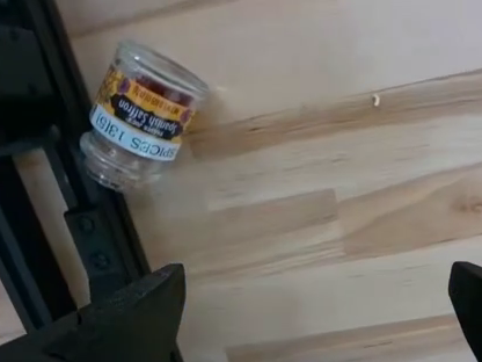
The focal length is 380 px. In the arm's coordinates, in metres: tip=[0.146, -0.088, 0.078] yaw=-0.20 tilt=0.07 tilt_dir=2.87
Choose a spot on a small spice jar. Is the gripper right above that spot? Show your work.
Small spice jar: at (151, 94)
Going straight down, the gripper lands at: (316, 188)
Gap right in the picture ≈ -0.067 m
Gap up in the picture ≈ 0.049 m
Picture right, in the arm's axes = (cos(yaw), sin(yaw)) = (cos(-0.20), sin(-0.20)) = (0.980, -0.199)
Picture up, in the arm's axes = (-sin(yaw), cos(yaw)) = (0.199, 0.980)
Move = gap right × picture right + gap up × picture up = -0.067 × (0.980, -0.199) + 0.049 × (0.199, 0.980) = (-0.056, 0.061) m
Goal = tip + move = (0.146, -0.088) + (-0.056, 0.061) = (0.090, -0.027) m
Length of the move = √((-0.056)² + 0.061²) = 0.083 m
Lined up (within 0.02 m)? 0.083 ≥ 0.02, so no
